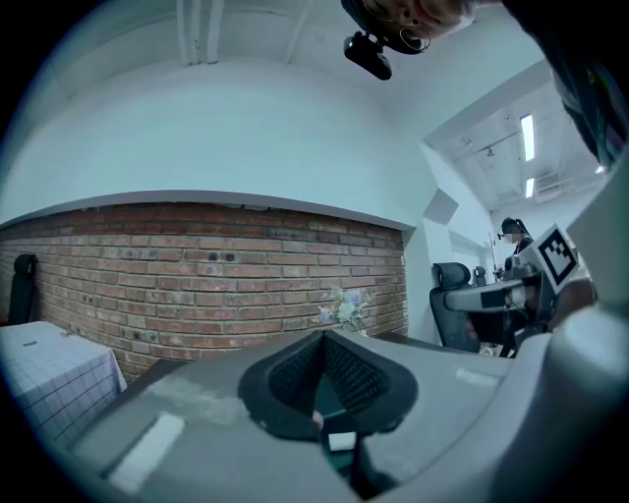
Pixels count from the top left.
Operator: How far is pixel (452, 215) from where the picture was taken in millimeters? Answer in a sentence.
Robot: Pixel (452, 215) is at a depth of 954 mm.
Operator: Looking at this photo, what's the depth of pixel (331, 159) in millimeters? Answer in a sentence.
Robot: The depth of pixel (331, 159) is 667 mm.
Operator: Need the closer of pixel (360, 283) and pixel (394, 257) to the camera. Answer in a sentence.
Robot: Out of pixel (360, 283) and pixel (394, 257), closest to the camera is pixel (360, 283).
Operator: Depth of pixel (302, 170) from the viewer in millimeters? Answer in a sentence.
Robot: Pixel (302, 170) appears at a camera distance of 593 mm.
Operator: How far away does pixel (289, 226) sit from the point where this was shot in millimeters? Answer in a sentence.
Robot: The estimated depth of pixel (289, 226) from the camera is 678 mm.
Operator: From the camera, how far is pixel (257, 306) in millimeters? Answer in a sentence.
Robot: In this image, the depth of pixel (257, 306) is roughly 567 mm.
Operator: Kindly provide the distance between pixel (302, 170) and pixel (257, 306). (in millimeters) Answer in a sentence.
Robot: The straight-line distance between pixel (302, 170) and pixel (257, 306) is 608 mm.
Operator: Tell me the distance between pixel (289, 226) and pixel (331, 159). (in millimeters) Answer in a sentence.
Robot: The Euclidean distance from pixel (289, 226) to pixel (331, 159) measures 400 mm.
